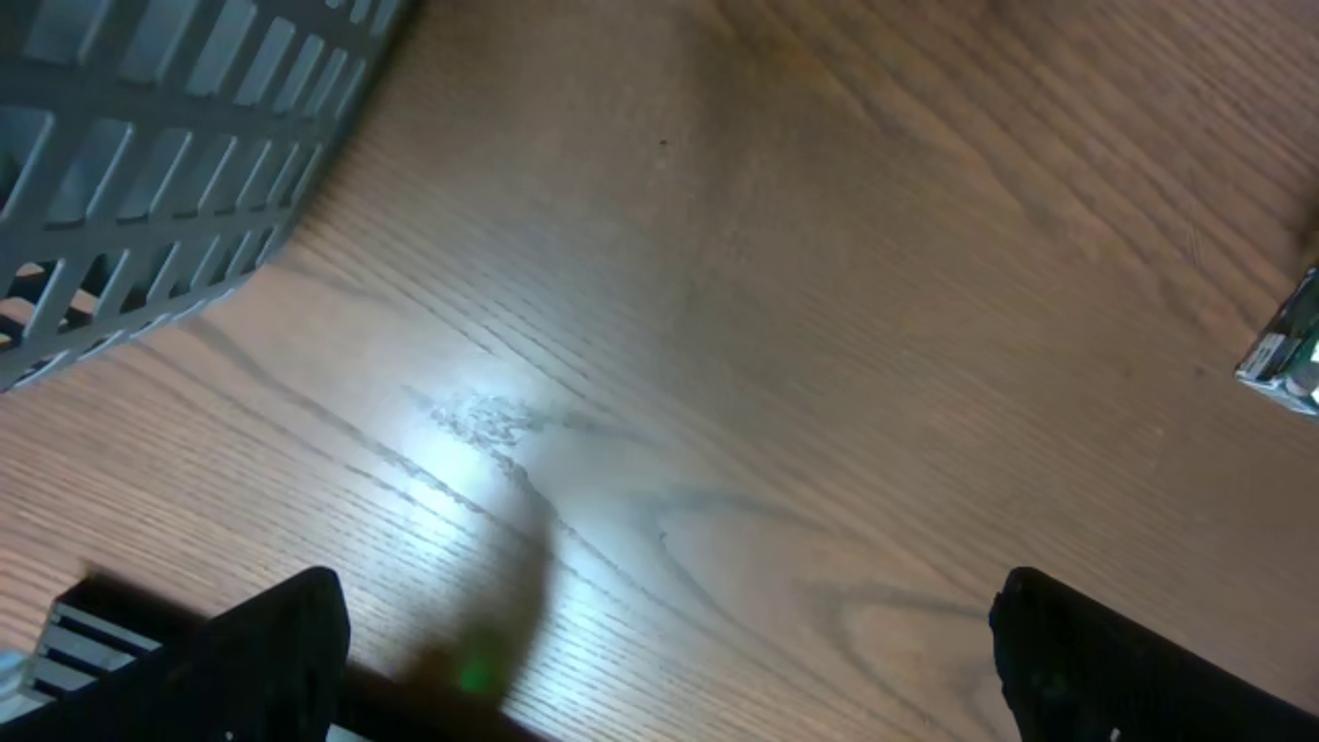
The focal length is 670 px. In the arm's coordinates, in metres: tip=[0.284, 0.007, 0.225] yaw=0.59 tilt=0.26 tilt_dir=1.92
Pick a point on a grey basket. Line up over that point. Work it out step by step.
Grey basket: at (180, 99)
Spot straight below the gripper: (632, 342)
Error right in the picture: about -0.111 m
Error up in the picture: about 0.083 m
Picture right, in the arm's axes = (cos(yaw), sin(yaw)) = (cos(0.59), sin(0.59)) = (0.831, 0.556)
Picture up, in the arm's axes = (-sin(yaw), cos(yaw)) = (-0.556, 0.831)
Move = error right * picture right + error up * picture up = -0.111 * (0.831, 0.556) + 0.083 * (-0.556, 0.831) = (-0.138, 0.007) m
Target = tip + move = (0.284, 0.007) + (-0.138, 0.007) = (0.146, 0.014) m
Distance to move = sqrt((-0.138)^2 + 0.007^2) = 0.138 m
Lined up before the move (within 0.02 m)? 0.138 >= 0.02, so no
